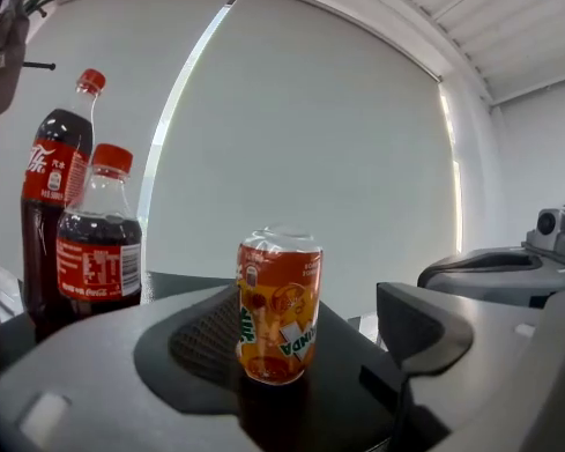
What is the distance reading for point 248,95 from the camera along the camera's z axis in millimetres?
561

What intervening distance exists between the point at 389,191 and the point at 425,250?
0.440 meters

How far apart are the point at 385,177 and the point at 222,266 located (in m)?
0.779

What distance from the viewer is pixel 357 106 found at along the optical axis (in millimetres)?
663

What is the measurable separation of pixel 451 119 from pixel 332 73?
45.35 inches

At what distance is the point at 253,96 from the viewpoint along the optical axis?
0.565 meters

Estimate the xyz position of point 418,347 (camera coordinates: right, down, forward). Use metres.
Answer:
(0.047, 0.048, 0.047)

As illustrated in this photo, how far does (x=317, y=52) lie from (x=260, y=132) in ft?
1.858

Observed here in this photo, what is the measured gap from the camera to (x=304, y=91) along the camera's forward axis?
605 millimetres

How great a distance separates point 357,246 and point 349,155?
0.393m

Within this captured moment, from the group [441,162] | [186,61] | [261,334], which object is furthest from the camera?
[441,162]

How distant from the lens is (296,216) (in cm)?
62.3

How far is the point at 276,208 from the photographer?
1.992 ft

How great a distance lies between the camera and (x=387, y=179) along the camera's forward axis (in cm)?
71.0

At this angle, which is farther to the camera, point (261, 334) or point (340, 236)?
point (340, 236)

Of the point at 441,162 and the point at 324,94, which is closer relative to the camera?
the point at 324,94

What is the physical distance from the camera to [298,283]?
4.26 inches

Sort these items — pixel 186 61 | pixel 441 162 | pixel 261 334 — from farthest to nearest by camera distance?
1. pixel 441 162
2. pixel 186 61
3. pixel 261 334

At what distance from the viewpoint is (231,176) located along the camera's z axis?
569 millimetres

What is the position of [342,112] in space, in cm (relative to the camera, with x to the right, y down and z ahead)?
(25.6, -50.7, 64.7)

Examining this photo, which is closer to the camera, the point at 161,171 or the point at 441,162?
the point at 161,171

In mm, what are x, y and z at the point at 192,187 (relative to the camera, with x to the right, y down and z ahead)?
(-297, -117, 546)

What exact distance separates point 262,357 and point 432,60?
1.925 m
